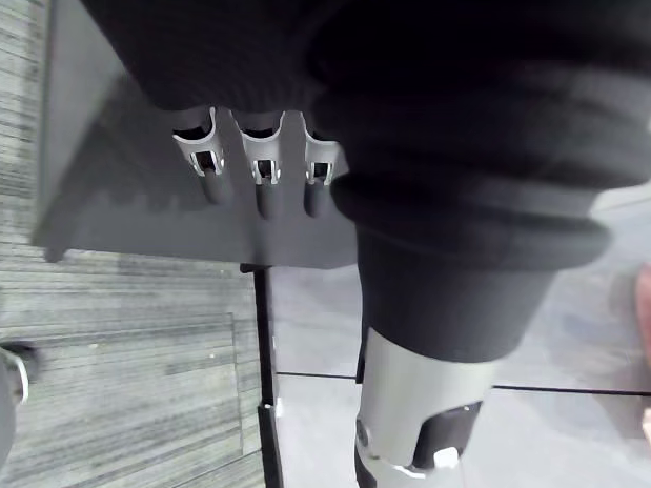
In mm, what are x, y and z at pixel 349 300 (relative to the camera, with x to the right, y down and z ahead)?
(55, 129, 718)

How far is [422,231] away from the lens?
53 millimetres

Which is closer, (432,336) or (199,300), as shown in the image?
(432,336)

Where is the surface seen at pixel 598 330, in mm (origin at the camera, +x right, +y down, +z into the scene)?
(365, 116, 411)

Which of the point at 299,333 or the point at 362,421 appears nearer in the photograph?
the point at 362,421

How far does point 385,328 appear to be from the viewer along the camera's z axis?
6.9cm

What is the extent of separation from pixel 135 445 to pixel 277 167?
0.68m

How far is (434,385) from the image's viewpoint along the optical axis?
0.07 meters

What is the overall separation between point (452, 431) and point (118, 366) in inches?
27.11

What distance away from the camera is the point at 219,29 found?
0.197 ft

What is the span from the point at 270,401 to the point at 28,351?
1.683ft

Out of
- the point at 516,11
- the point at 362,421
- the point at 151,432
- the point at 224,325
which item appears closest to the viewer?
the point at 516,11

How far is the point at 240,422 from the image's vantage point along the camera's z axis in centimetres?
75.2

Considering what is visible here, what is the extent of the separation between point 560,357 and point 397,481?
0.48 metres

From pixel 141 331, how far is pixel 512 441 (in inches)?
26.87

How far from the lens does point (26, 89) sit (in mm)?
557

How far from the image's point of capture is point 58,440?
503 mm

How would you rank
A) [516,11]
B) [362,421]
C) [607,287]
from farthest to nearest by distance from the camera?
1. [607,287]
2. [362,421]
3. [516,11]

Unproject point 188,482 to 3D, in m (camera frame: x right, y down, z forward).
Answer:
(-0.284, 0.495, 0.643)

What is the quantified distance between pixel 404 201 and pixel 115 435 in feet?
2.41

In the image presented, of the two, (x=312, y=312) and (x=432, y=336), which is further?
(x=312, y=312)

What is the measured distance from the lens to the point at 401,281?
2.39 inches

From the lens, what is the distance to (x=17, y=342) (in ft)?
1.61
